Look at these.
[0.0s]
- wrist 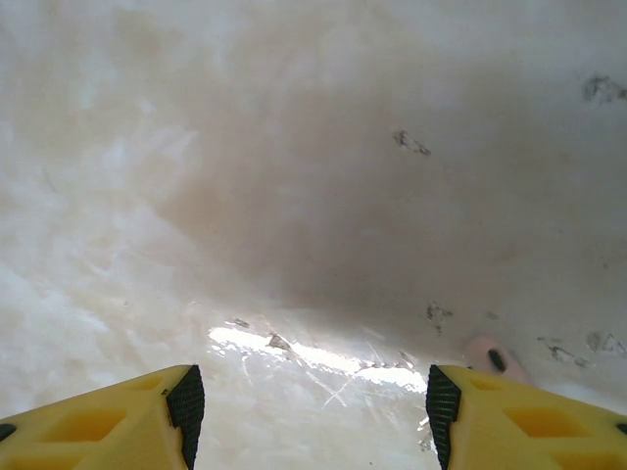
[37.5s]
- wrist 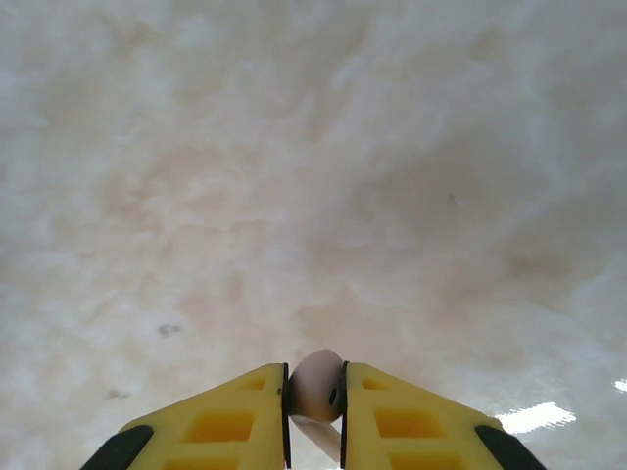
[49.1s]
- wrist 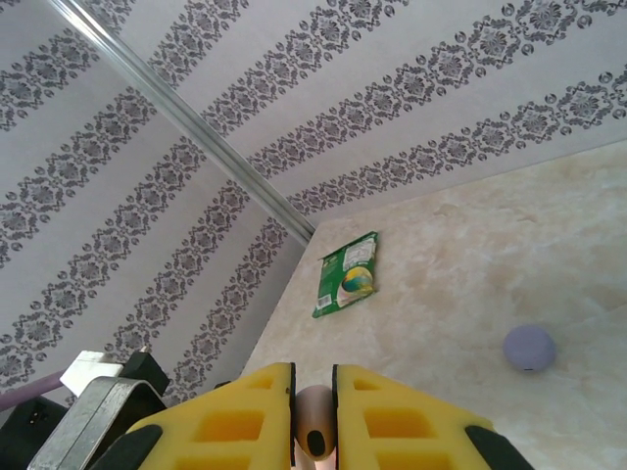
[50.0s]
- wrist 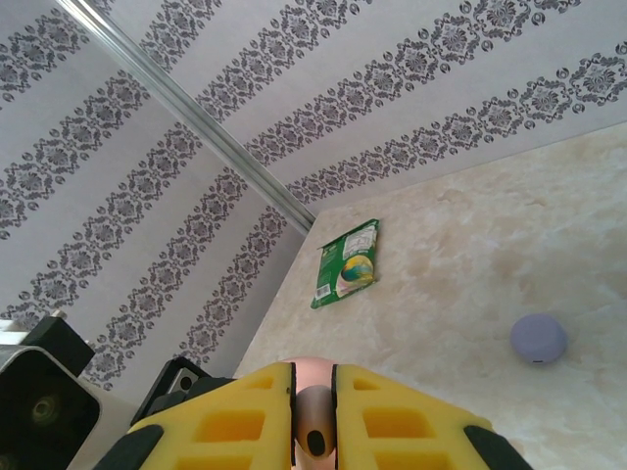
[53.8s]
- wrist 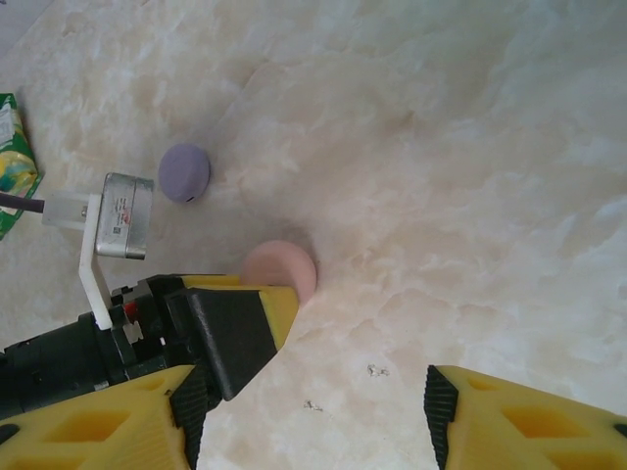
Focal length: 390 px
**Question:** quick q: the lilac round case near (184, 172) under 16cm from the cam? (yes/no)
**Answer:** no

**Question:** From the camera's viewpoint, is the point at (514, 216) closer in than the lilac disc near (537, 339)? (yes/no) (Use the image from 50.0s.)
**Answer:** no

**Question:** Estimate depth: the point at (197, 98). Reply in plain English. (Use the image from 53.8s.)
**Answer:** The camera's distance to the point at (197, 98) comes out to 33.4cm.

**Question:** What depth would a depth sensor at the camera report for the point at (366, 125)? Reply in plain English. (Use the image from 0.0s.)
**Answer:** In camera coordinates, the point at (366, 125) has a depth of 12.1cm.

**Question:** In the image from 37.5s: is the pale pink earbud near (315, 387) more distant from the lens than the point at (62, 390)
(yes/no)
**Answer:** no

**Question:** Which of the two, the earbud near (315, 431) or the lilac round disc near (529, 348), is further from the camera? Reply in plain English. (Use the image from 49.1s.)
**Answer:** Comparing the earbud near (315, 431) with the lilac round disc near (529, 348), the object at greater depth is the lilac round disc.

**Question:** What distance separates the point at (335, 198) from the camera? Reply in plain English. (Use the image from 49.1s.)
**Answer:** From the look of it, the point at (335, 198) is 85.8cm from the camera.

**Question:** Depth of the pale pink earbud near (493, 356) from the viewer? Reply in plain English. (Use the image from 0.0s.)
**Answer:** The pale pink earbud near (493, 356) sits 11.8cm from the camera.

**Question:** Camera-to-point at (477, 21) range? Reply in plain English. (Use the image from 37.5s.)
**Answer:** The point at (477, 21) appears at a camera distance of 14.2cm.

